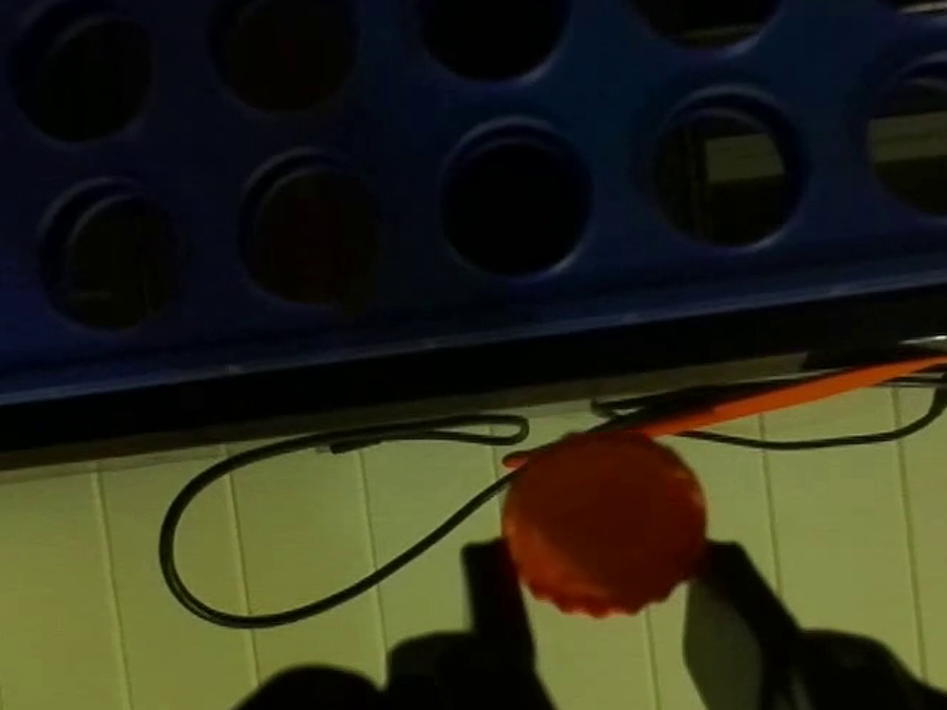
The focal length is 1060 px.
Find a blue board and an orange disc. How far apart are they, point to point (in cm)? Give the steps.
Blue board: pixel (152, 165), depth: about 17.8 cm
Orange disc: pixel (602, 508), depth: about 16.0 cm
Offset across the image: about 9.2 cm
Depth offset = 17.8 - 16.0 = 1.8 cm
Total distance = sqrt(offset across the image^2 + depth offset^2) = sqrt(9.2^2 + 1.8^2) = 9.4 cm
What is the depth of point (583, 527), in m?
0.16
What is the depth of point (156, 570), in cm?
66.2
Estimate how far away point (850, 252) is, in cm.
17.0
